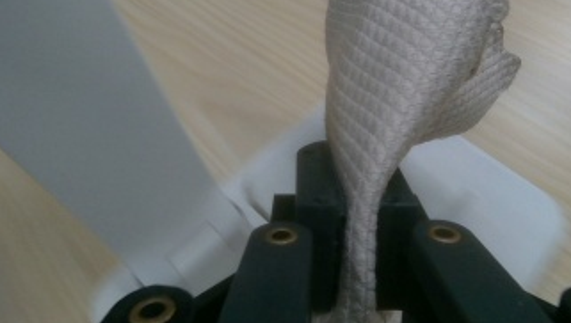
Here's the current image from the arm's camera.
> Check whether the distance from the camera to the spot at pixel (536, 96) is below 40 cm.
Yes
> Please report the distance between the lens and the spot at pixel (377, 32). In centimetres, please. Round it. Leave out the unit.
8
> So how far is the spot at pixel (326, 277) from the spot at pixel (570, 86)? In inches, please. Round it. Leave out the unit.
9
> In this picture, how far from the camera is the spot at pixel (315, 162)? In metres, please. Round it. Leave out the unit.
0.09
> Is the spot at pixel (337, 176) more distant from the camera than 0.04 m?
Yes
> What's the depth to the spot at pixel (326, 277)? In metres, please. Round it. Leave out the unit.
0.08
